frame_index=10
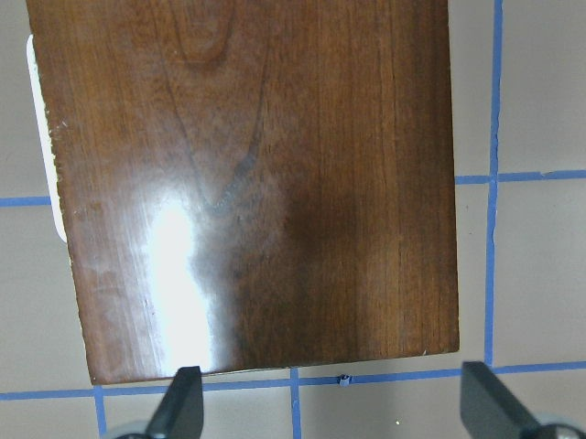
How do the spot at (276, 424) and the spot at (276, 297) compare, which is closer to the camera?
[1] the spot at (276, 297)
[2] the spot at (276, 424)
1
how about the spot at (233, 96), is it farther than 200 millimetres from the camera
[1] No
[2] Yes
2
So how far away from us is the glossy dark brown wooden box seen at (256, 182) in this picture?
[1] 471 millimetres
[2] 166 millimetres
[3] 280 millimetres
3
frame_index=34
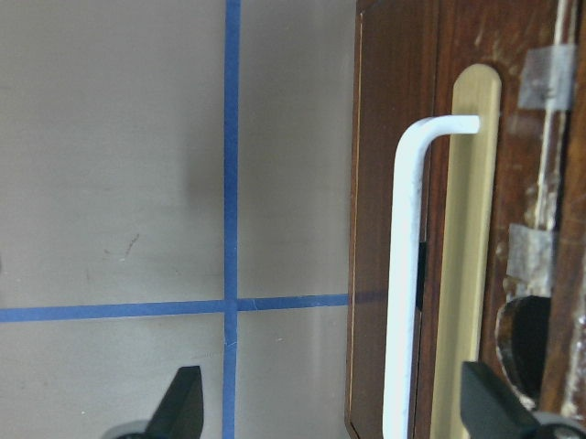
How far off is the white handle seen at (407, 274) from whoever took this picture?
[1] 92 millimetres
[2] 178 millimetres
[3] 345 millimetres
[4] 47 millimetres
2
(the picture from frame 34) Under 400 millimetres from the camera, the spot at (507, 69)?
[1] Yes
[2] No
1
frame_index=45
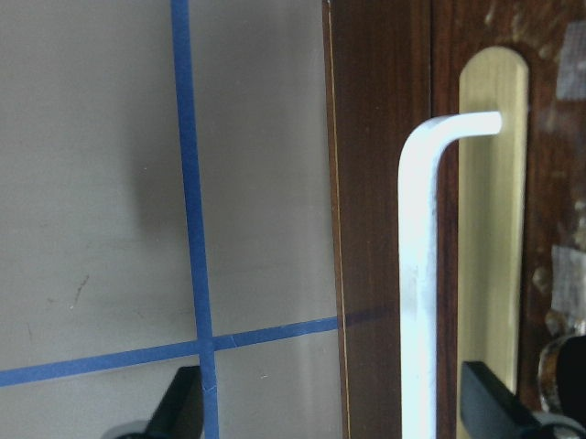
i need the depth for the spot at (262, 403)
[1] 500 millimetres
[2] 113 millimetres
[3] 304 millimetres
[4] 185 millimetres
3
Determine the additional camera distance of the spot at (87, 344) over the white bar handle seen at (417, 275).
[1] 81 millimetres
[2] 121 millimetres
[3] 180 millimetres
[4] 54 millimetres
2
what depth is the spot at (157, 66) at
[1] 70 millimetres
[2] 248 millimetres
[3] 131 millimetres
2
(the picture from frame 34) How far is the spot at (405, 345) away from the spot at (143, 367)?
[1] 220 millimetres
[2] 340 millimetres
1
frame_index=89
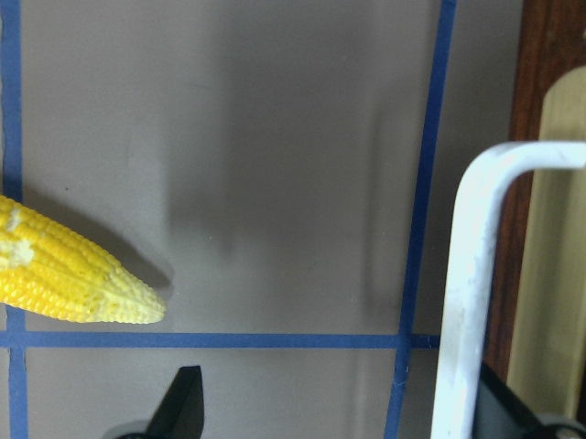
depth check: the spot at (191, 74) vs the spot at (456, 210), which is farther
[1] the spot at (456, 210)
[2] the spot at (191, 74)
2
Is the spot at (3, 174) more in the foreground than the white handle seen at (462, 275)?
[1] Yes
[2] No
2
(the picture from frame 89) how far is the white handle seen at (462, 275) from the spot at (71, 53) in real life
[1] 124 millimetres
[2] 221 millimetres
2
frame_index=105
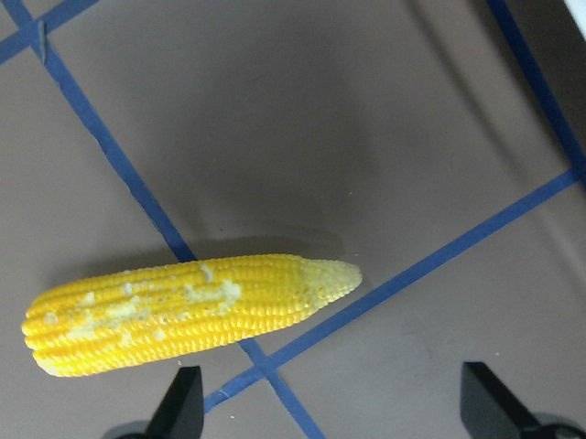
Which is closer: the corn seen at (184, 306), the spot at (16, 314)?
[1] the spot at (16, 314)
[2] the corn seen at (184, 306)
2
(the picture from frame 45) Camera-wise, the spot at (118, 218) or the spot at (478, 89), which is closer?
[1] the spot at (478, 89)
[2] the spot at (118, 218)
1
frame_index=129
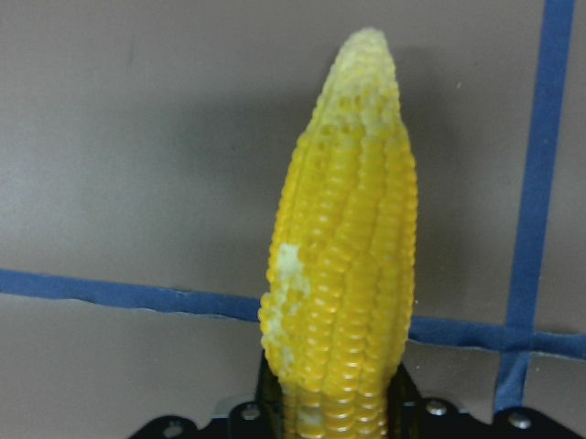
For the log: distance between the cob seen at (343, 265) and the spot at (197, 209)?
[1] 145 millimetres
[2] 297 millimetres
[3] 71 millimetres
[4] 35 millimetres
3
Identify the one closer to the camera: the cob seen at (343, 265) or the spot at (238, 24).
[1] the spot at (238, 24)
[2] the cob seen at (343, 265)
2
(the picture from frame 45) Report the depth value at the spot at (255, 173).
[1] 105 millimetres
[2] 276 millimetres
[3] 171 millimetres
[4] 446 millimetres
2
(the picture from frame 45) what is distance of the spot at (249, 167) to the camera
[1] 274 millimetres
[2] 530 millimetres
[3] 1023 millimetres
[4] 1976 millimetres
1
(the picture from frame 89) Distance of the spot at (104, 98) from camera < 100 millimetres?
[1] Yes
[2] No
2
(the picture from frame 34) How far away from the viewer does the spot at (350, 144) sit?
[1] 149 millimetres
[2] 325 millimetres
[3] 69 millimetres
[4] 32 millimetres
2
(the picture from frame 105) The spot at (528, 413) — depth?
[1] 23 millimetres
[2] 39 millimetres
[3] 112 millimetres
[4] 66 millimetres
3
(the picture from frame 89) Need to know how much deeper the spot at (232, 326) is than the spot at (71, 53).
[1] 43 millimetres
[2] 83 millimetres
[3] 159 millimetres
1
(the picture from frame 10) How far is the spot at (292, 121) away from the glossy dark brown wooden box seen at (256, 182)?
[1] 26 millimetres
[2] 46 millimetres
2
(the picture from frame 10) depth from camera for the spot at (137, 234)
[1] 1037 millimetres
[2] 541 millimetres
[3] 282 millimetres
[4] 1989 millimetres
3
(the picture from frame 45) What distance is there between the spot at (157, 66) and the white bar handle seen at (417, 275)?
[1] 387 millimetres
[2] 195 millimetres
2
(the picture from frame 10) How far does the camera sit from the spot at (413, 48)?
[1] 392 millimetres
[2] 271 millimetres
2
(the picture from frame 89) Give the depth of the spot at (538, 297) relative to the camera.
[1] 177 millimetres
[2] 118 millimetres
1
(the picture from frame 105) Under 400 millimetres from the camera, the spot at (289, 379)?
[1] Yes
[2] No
1
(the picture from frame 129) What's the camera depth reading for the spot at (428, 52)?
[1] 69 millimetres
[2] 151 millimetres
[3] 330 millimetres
2
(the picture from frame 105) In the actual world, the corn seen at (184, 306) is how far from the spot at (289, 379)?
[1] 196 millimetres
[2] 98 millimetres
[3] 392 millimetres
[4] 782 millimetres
2
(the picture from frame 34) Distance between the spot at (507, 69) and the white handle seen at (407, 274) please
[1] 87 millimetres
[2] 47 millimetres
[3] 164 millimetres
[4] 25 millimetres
1
